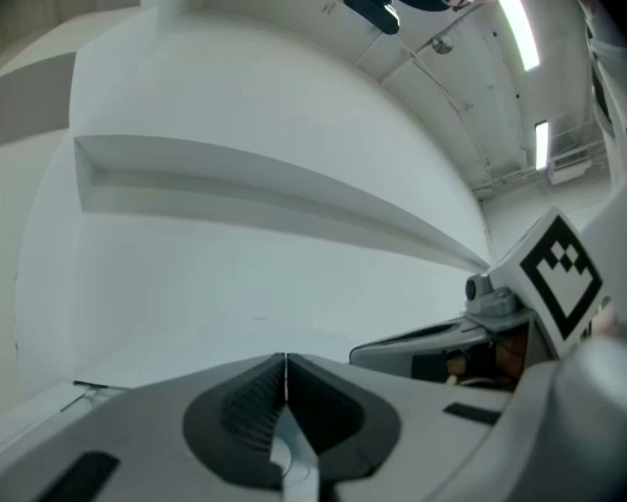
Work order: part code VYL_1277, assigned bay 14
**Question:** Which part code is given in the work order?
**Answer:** The part code is VYL_1277.

**Question:** how far the spot at (317,279) from the white wall at (267,238)
Use cm. Answer in JSON.
**Answer:** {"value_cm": 22.7}

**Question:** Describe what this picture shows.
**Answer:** A wide-angle view past a dark gripper shows a grey surface, a tall white wall with a long recessed ledge, a black-and-white marker on the right, and lit strip lights on the ceiling.

**Question:** Estimate how far from the lens the spot at (441,240) is. Use cm. Answer in JSON.
**Answer:** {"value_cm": 123.8}

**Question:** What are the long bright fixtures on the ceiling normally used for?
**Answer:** They are normally used to light up the room.

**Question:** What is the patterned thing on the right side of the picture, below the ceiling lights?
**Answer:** It is a white panel with a black-and-white square marker printed on it.

